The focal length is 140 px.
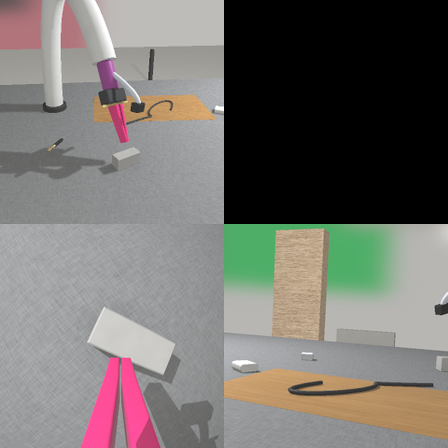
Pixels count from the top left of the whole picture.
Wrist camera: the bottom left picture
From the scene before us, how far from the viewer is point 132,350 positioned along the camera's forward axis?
0.108m

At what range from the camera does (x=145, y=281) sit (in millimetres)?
148

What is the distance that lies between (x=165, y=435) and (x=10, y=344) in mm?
220

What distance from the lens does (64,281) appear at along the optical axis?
13.2 centimetres

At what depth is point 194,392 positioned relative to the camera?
6.28 inches

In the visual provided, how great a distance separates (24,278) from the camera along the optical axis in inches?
4.87

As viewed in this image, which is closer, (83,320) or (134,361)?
(134,361)

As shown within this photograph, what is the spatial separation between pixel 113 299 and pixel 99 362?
0.213 feet

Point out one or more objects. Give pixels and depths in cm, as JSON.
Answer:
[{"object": "block", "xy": [131, 341], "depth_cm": 10.8}]

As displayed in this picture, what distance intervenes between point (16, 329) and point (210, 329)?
24.1cm

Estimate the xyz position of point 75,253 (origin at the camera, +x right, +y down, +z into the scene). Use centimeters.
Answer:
(-4.2, -9.0, 13.4)

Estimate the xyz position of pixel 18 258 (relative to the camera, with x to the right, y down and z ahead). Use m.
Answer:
(-0.110, -0.088, 0.122)

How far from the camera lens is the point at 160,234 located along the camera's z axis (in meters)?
0.154

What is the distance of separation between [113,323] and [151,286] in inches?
3.02

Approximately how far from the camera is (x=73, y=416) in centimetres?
13.1

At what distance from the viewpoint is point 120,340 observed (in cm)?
10.6

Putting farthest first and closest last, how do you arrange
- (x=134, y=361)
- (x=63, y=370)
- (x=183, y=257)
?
(x=183, y=257) > (x=63, y=370) > (x=134, y=361)
